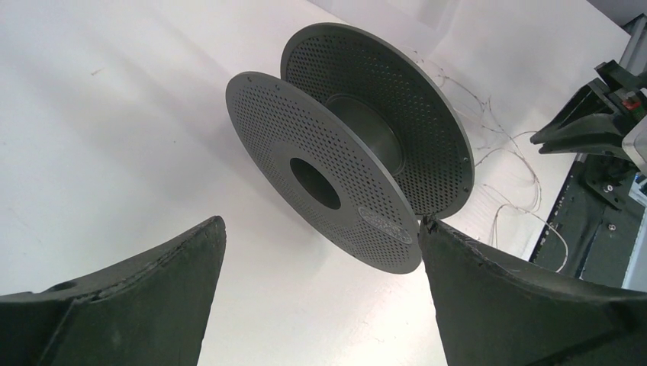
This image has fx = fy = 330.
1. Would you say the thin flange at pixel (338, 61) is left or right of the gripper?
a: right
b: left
a
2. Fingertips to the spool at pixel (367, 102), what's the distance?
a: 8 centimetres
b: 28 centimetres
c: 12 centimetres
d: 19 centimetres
c
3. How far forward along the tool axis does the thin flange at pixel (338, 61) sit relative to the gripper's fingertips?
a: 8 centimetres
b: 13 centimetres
b
